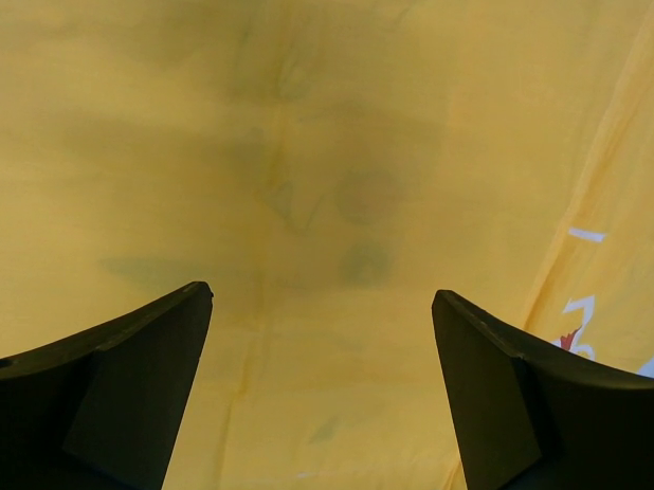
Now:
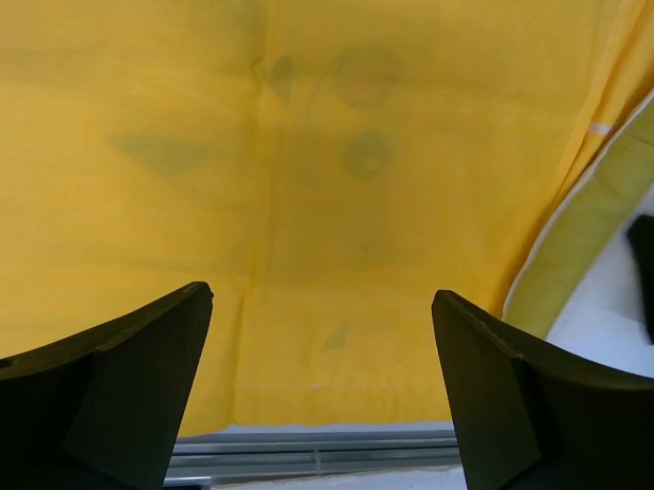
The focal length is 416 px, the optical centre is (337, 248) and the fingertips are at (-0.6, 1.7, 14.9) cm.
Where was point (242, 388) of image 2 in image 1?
[227, 486]
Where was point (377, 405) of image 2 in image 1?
[362, 487]
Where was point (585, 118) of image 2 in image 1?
[566, 224]
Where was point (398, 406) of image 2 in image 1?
[383, 486]
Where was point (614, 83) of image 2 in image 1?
[592, 194]
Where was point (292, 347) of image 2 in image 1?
[280, 444]
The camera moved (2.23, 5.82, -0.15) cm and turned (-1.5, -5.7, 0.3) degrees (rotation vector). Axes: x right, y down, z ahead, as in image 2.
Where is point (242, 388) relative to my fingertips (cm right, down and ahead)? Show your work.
Match in image 1: (227, 486)
Lens distortion: small
Without the rotation = (227, 486) rotated by (1.5, 5.7, -0.3) degrees = (273, 468)
Parallax in y = 468 - 388 = 80 px
Pixels from centre = 468 - 248 = 220 px
Depth = (focal length * move down - pixels from centre * move ahead) / parallax = (416 * 5.82 - 220 * (-0.15)) / 80 = (2421.12 - (-33)) / 80 = 2454.12 / 80 = 30.7 cm
Right of the camera = (x - centre x) * depth / focal length = (242 - 337) * 30.7 / 416 = -7.0 cm
Down from the camera = (y - centre y) * depth / focal length = (388 - 248) * 30.7 / 416 = 10.3 cm
Offset = (right, down, depth) - fingertips = (-7.0, 10.3, 30.7) - (-0.6, 1.7, 14.9) = (-6.4, 8.6, 15.8) cm
Is that point where the fingertips would close? no
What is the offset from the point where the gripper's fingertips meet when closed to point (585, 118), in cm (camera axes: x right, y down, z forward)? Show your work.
Match in image 1: (566, 224)
Lens distortion: small
Without the rotation = (566, 224) rotated by (1.5, 5.7, -0.3) degrees = (624, 210)
Parallax in y = 210 - 118 = 92 px
Pixels from centre = 210 - 248 = -38 px
Depth = (focal length * move down - pixels from centre * move ahead) / parallax = (416 * 5.82 - (-38) * (-0.15)) / 92 = (2421.12 - 5.7) / 92 = 2415.42 / 92 = 26.3 cm
Right of the camera: about 16.0 cm
Down from the camera: about -8.3 cm
Offset = (right, down, depth) - fingertips = (16.0, -8.3, 26.3) - (-0.6, 1.7, 14.9) = (16.6, -10.0, 11.4) cm
Is that point where the fingertips would close? no
